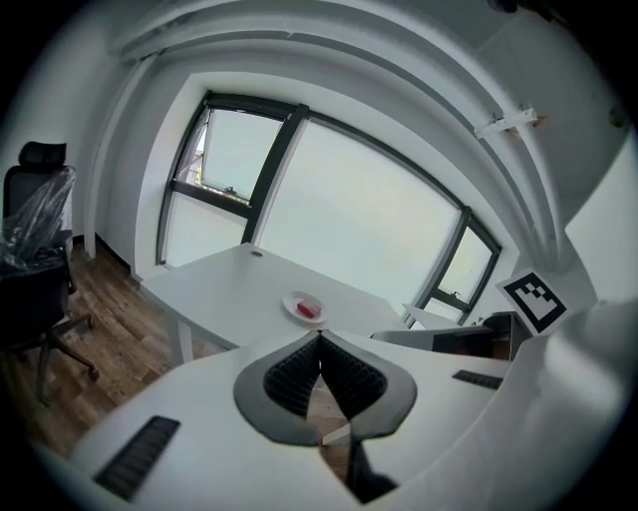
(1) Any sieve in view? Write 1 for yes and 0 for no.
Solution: 0
(2) Checking: how far is the spot at pixel (290, 152) from my camera right now, in centimeters?
Solution: Close to 94.5 centimetres.
(3) Point to a plate.
Solution: (295, 300)
